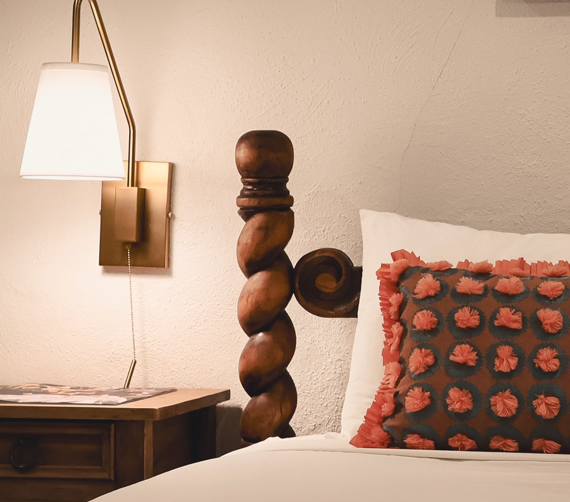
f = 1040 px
Can you tell how far the brass wall mount plate is from the camera? Answer: 1.65 m
Estimate the camera's range to the white lampshade. Answer: 1.53 m
the depth at the pull chain? Answer: 1.66 m
From where this photo was taken, how far away is pixel (115, 316)? Answer: 1.67 m
From this vantage point, how far off is pixel (128, 340)? Answer: 1.66 m
Please report the distance between the lens and pixel (207, 365). Answer: 1.65 m
For this image, determine the depth of pixel (345, 165). Answer: 1.63 m
